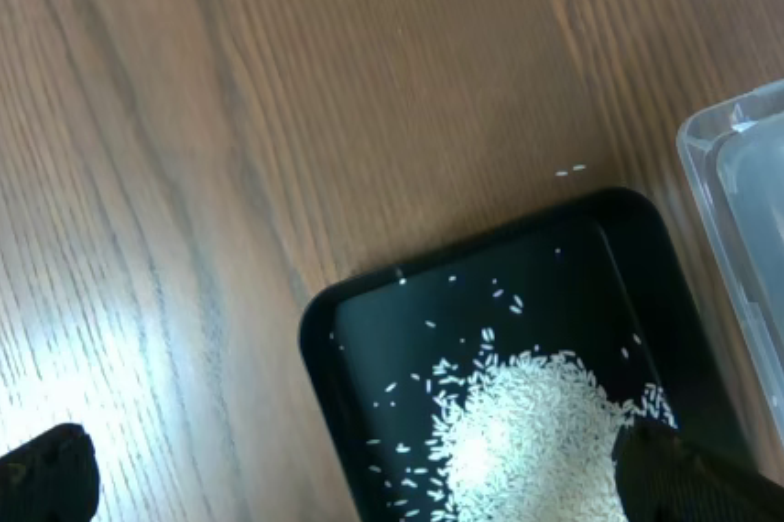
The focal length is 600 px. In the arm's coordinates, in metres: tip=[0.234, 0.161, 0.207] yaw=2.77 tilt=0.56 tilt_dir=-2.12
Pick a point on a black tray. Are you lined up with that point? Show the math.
Black tray: pixel (587, 261)
Going straight down, the gripper lands at: (304, 346)
Gap right in the image ~ 0.152 m
Gap up in the image ~ 0.045 m
Image right, in the arm's axes = (cos(yaw), sin(yaw)) = (cos(2.77), sin(2.77)) = (-0.932, 0.363)
Image up, in the arm's axes = (-sin(yaw), cos(yaw)) = (-0.363, -0.932)
Move = gap right * image right + gap up * image up = 0.152 * (-0.932, 0.363) + 0.045 * (-0.363, -0.932) = (-0.158, 0.013) m
Goal = tip + move = (0.234, 0.161) + (-0.158, 0.013) = (0.076, 0.174) m
Length of the move = sqrt((-0.158)**2 + 0.013**2) = 0.159 m
Lined up (within 0.02 m)? 0.159 >= 0.02, so no
